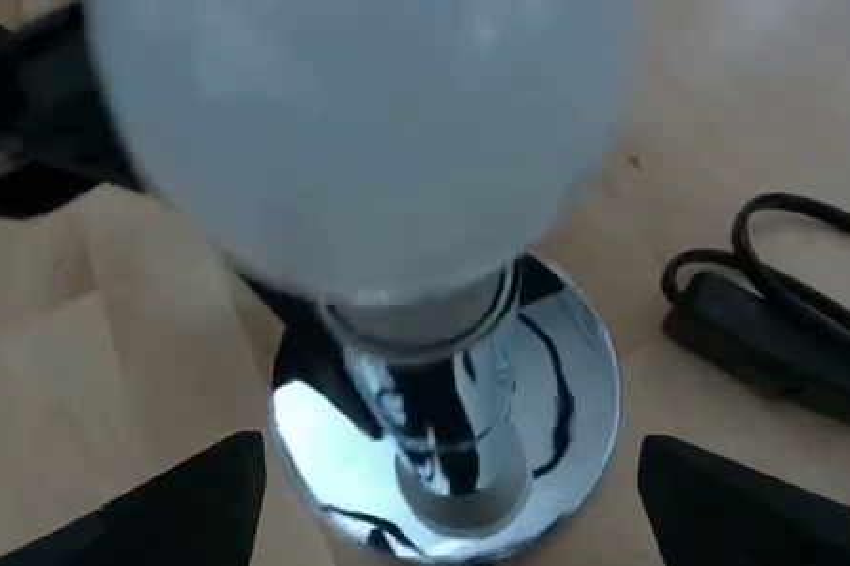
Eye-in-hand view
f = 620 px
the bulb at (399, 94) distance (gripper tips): 7 cm
